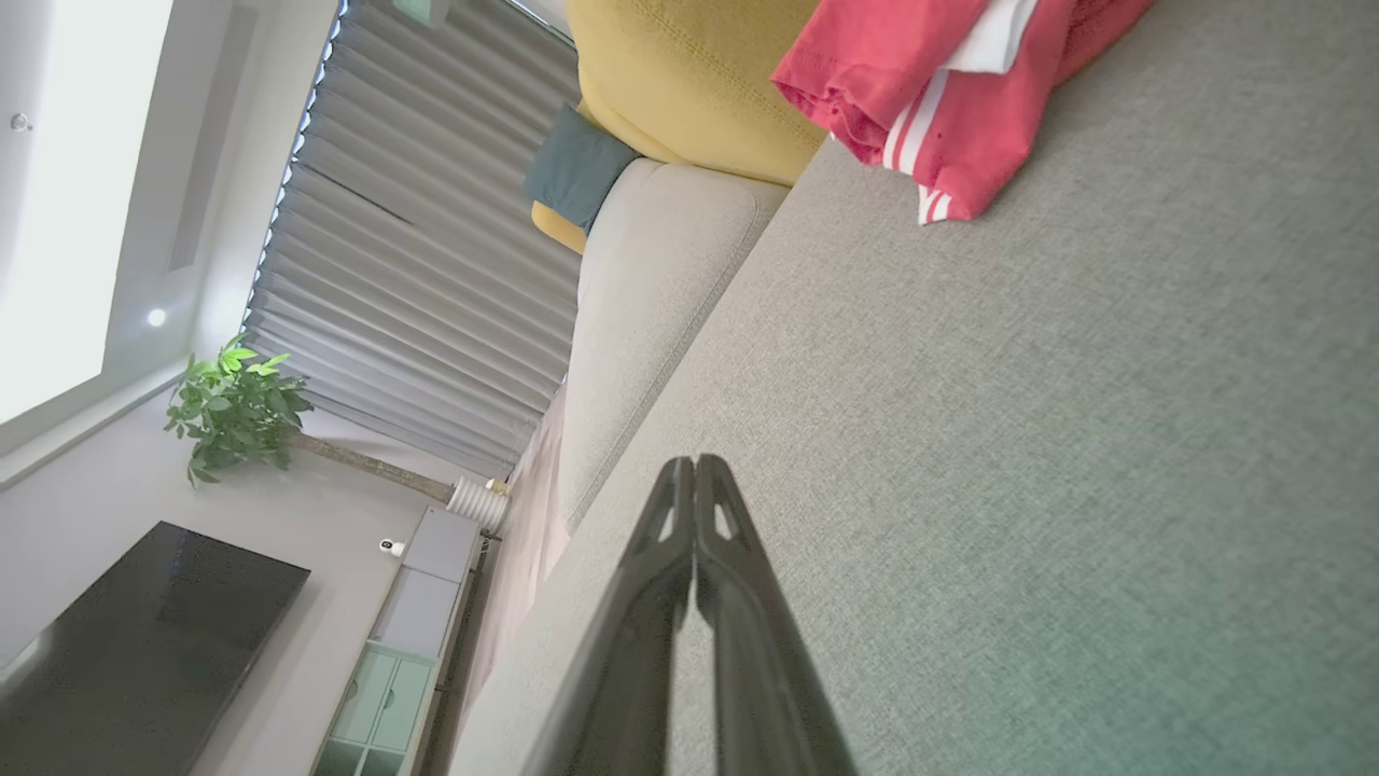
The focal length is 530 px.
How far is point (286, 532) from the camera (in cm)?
275.1
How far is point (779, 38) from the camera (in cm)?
46.7
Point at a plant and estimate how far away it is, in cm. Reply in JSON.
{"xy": [233, 410], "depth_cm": 282.2}
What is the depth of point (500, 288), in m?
3.67
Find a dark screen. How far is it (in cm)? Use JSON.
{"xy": [128, 647], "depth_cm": 191.7}
